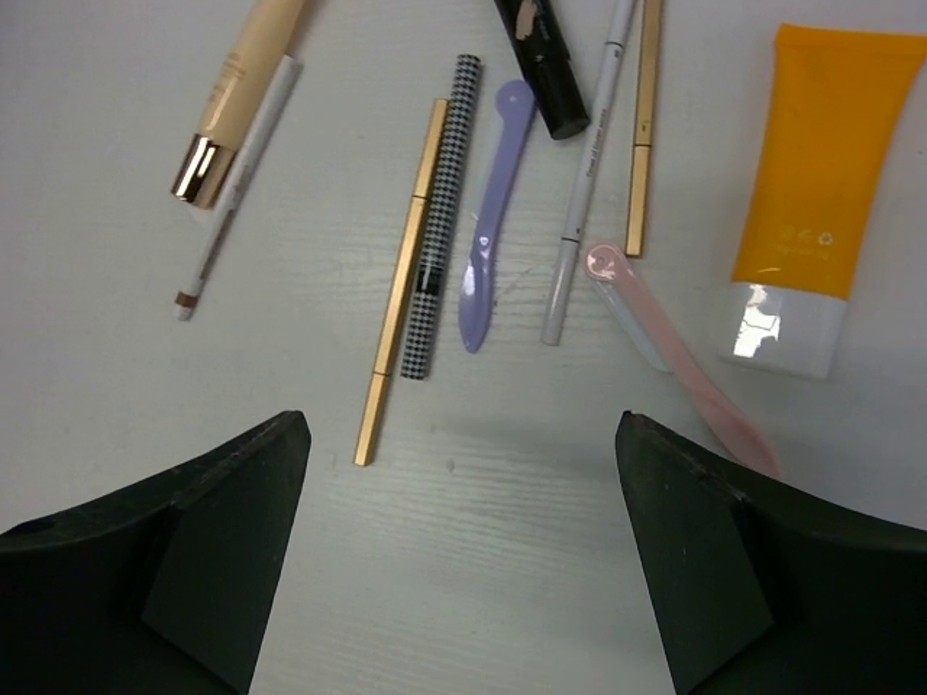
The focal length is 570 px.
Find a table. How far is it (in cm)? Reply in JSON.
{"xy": [478, 578], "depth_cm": 22.8}
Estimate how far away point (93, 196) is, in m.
0.276
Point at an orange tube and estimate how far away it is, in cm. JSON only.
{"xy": [811, 158], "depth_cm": 18.1}
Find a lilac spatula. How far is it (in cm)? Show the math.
Location: (485, 246)
Edges: (469, 352), (520, 80)
Apparent size = √((520 - 469)² + (352 - 80)²) = 277 px
Actual size ≈ 10.6 cm
Distance from the camera = focal length × actual size / apparent size = 570 × 10.6 / 277 = 21.8 cm
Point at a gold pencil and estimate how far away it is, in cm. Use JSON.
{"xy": [399, 304], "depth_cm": 23.0}
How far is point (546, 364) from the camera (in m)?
0.220
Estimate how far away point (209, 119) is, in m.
0.238
